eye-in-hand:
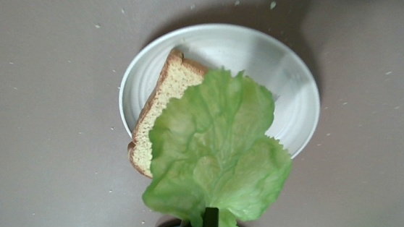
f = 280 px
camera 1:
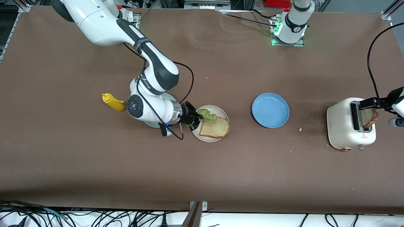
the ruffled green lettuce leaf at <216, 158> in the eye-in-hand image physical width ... 3.4 inches
